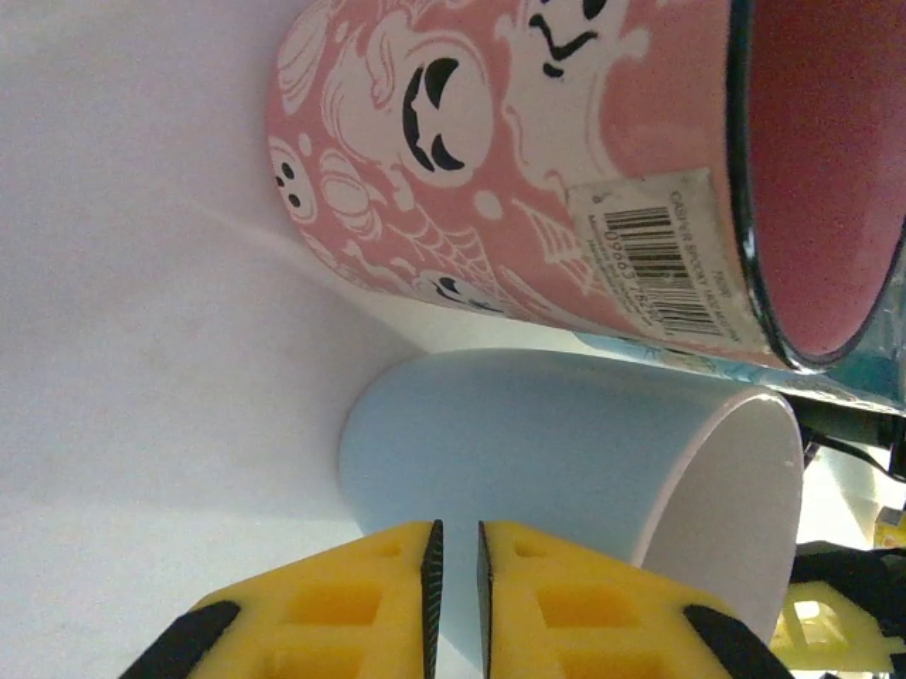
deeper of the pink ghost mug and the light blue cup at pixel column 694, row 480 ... light blue cup
